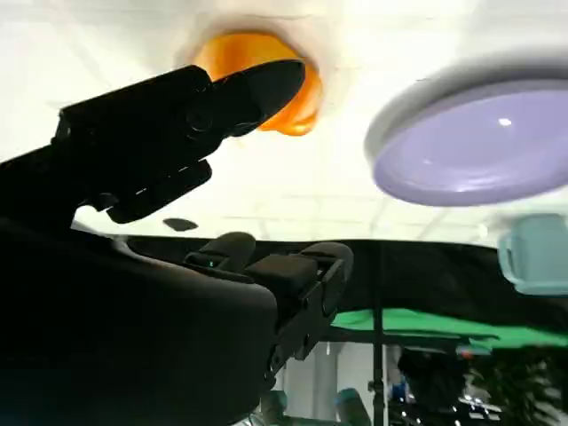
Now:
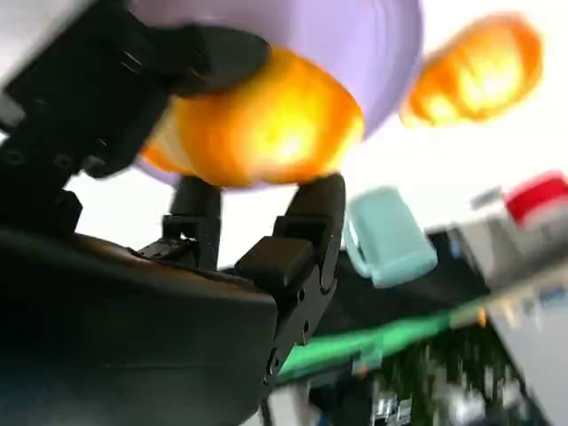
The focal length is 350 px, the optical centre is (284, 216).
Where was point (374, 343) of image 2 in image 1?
[490, 335]
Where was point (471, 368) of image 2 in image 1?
out of view
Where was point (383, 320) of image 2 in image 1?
[507, 319]
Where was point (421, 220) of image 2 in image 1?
out of view
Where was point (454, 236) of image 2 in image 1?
out of view
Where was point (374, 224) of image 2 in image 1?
[531, 245]
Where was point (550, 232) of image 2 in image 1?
out of view
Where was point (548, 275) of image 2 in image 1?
out of view
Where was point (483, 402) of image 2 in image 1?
out of view
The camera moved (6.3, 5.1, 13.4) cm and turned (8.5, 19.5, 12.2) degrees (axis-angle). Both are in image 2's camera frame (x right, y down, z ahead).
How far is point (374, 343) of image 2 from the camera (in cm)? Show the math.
In image 1: (490, 335)
Lens distortion: small
Corrected for the turn = (490, 335) rotated by (-8.5, -19.5, -12.2) degrees = (381, 344)
Disparity in x = 381 - 374 = 7 px, too small to triangulate
Depth by eye ≈ 102.1 cm
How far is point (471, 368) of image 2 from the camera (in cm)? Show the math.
In image 1: out of view, so can't triangulate
Depth by eye ≈ 328.8 cm
